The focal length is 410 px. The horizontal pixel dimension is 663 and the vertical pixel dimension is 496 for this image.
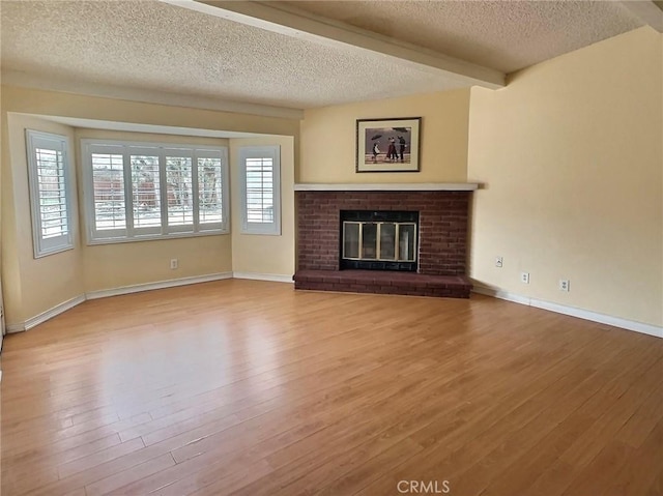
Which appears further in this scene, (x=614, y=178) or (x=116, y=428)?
(x=614, y=178)

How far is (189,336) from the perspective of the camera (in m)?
3.74

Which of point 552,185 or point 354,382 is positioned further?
point 552,185

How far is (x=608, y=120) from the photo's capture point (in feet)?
12.4

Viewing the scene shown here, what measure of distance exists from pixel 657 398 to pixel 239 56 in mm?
3953

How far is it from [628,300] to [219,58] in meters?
4.29

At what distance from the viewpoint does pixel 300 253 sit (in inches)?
227

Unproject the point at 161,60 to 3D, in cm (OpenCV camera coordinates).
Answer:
(-147, -161, 352)

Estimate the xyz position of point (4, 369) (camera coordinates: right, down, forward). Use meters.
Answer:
(-2.43, 0.90, 3.05)

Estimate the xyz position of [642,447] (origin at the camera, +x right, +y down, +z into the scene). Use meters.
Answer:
(1.60, 1.03, 2.11)

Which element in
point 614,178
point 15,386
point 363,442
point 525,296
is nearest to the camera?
point 363,442

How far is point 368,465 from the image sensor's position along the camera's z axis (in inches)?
78.4

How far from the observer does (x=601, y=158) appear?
3.87 metres

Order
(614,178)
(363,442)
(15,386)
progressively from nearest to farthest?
(363,442)
(15,386)
(614,178)

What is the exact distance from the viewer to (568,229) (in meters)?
4.19

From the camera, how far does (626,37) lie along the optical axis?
3.60m

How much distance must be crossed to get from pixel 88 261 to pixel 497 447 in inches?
189

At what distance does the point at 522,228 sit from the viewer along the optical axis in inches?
181

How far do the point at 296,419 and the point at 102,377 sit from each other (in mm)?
1540

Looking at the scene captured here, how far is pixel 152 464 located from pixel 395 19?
317 cm

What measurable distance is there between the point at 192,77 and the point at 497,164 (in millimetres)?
3463

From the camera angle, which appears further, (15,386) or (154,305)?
(154,305)

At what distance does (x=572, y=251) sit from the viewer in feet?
13.7
